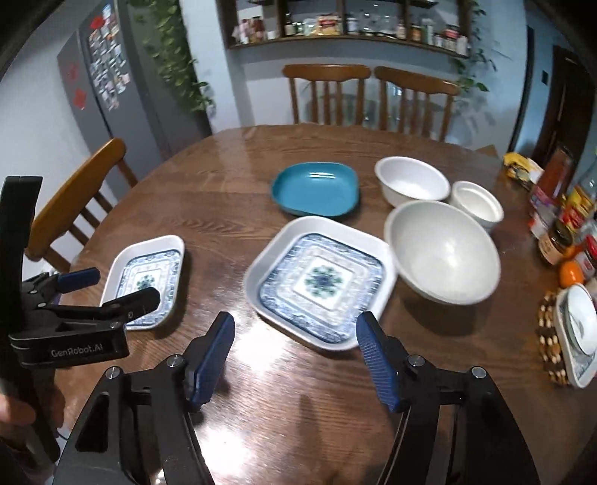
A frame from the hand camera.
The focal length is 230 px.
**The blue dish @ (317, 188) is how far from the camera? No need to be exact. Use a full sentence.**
In camera coordinates, the blue dish @ (317, 188) has a depth of 0.36 metres.

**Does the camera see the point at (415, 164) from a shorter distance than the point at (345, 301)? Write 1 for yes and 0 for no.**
0

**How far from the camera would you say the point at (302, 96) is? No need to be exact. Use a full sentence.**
The point at (302, 96) appears at a camera distance of 1.07 metres.

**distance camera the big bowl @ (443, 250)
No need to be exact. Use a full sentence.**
From the lens, the big bowl @ (443, 250) is about 0.25 metres away.

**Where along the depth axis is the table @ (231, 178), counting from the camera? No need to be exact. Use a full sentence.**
In camera coordinates, the table @ (231, 178) has a depth of 0.42 metres.

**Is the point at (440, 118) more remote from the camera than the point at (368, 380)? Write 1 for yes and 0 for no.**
1

